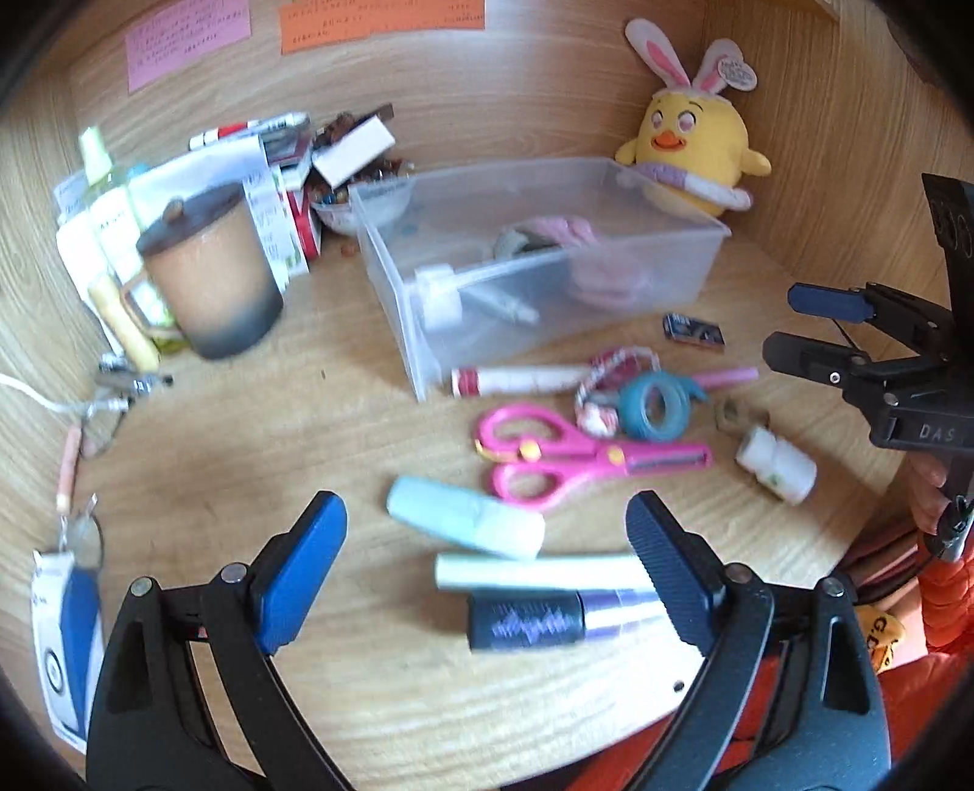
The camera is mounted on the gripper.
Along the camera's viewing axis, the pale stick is 143 mm out.
